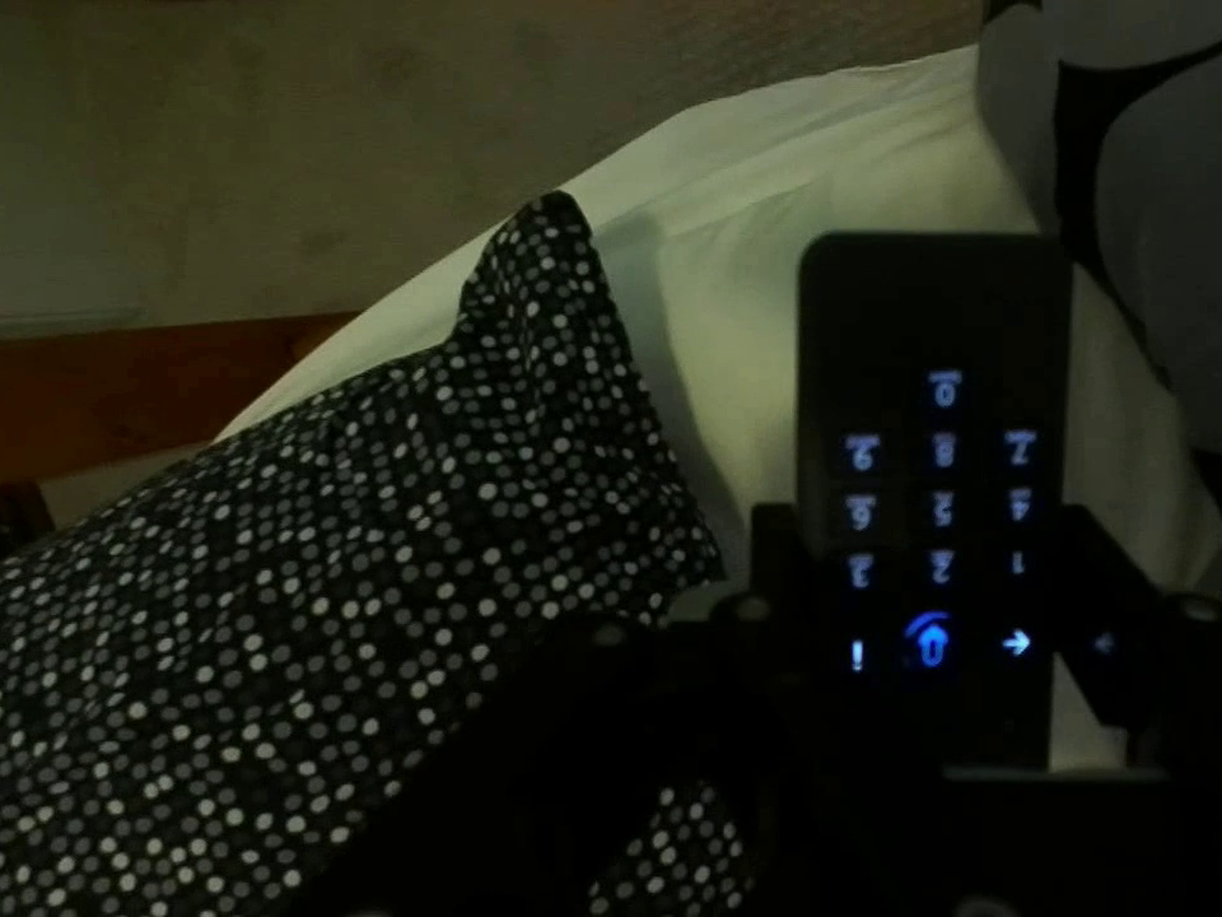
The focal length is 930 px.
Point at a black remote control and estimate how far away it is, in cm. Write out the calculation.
Pixel: (933, 310)
Edges: (798, 496), (1058, 503)
Size in pixels = √((1058 − 798)² + (503 − 496)²) = 260 px
Real size ≈ 4.2 cm
Depth = focal length × real size ÷ size in pixels = 930 × 4.2 ÷ 260 = 15.0 cm
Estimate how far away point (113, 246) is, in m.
1.43
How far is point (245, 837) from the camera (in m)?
0.25
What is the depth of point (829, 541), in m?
0.15
